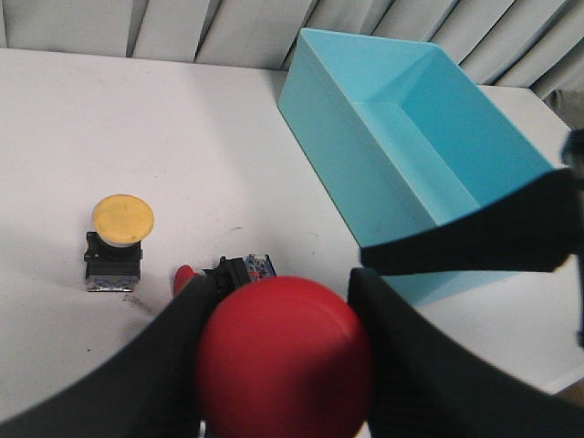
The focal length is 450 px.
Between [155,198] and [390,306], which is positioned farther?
[155,198]

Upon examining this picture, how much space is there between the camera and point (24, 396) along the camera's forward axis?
263 millimetres

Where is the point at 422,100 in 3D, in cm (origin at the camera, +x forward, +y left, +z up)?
(61.0, -17.6, 13.3)

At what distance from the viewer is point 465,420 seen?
62 mm

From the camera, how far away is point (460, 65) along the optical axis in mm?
718

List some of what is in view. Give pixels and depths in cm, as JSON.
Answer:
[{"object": "blue box", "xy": [411, 155], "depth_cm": 57.9}, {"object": "big red button", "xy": [285, 357], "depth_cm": 9.1}, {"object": "yellow button", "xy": [121, 220], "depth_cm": 27.9}, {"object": "white table", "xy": [138, 137], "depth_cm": 42.6}]

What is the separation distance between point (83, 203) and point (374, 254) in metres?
0.264

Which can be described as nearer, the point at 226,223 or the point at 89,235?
the point at 89,235

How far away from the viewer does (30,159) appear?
36.4 centimetres

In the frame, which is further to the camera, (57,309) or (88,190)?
(88,190)

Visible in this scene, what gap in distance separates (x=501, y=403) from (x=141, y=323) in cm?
29.3

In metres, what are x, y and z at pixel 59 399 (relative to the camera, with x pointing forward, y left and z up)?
(0.069, 0.035, -0.030)

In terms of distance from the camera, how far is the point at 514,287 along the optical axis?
50.0cm

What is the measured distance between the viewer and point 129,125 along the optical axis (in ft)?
1.410

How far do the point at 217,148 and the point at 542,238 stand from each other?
1.170ft

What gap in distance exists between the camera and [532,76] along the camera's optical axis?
2.588 ft

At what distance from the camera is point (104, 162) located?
392 mm

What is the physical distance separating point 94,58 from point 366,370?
0.467 m
